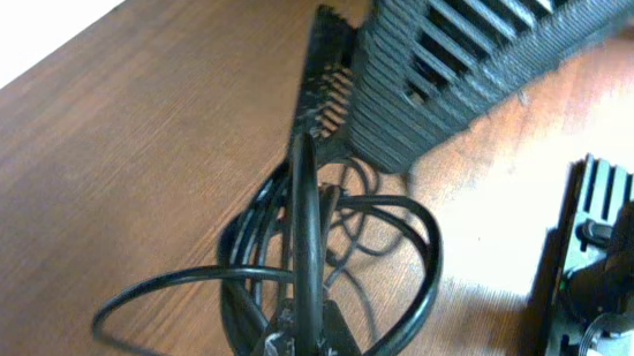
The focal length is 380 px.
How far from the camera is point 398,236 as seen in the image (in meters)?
0.422

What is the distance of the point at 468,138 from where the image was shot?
0.502 meters

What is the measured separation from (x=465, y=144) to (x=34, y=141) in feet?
1.836

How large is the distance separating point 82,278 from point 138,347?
0.328ft

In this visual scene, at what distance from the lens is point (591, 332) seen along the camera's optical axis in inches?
13.21

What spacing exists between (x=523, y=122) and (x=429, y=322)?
31.8cm

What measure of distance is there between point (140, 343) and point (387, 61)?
382 millimetres

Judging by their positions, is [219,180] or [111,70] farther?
[111,70]

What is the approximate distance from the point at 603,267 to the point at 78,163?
568mm

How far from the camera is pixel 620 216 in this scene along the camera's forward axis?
308mm

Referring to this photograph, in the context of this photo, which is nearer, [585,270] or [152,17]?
[585,270]

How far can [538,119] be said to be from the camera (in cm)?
52.5

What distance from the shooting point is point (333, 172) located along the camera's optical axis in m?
0.465

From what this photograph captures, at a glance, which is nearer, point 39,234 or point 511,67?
point 511,67

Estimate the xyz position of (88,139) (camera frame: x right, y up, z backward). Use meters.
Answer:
(-0.295, 0.049, -0.479)

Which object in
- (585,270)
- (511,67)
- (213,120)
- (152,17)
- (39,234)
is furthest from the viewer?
(152,17)

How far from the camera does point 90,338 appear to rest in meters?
0.354

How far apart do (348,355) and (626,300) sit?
317mm

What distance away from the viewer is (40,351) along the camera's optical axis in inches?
13.66

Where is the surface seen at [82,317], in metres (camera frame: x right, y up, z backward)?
(-0.233, -0.139, -0.364)

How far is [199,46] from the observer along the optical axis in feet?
1.899

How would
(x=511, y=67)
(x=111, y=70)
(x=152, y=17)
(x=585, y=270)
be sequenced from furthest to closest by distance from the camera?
(x=152, y=17) > (x=111, y=70) > (x=585, y=270) > (x=511, y=67)

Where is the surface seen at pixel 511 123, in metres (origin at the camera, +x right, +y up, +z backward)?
(0.268, 0.075, -0.518)
